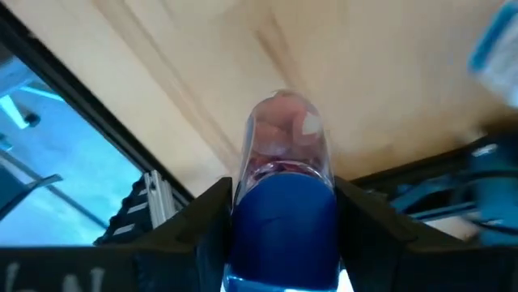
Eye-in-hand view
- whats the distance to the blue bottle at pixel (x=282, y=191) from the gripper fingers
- Estimated at 2.9 cm.
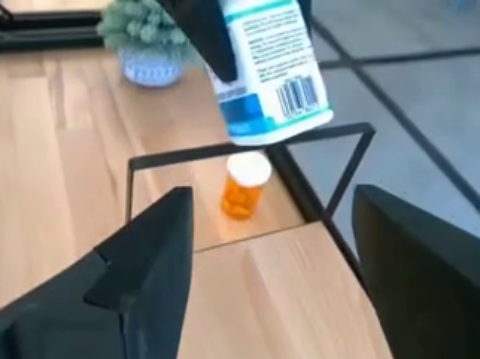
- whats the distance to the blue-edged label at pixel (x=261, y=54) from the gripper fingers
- Estimated at 10.6 cm.
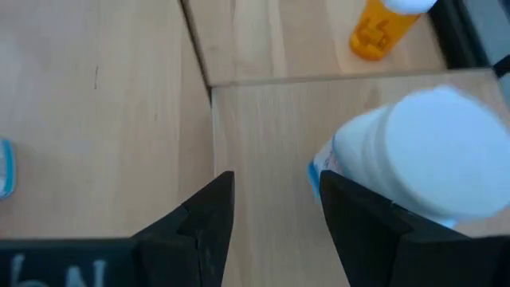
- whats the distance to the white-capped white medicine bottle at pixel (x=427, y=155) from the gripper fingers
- Estimated at 5.5 cm.
